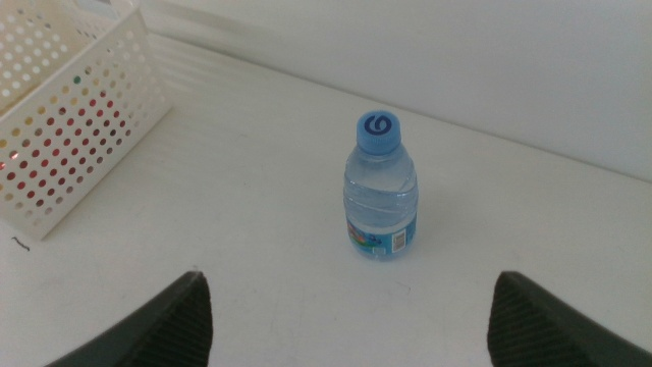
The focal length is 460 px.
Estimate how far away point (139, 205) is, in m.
0.511
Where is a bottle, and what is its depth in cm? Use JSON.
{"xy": [382, 191], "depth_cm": 35.3}
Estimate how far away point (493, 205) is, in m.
0.466
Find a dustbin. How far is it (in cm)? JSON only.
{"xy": [70, 112], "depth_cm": 46.5}
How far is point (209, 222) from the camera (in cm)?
48.7
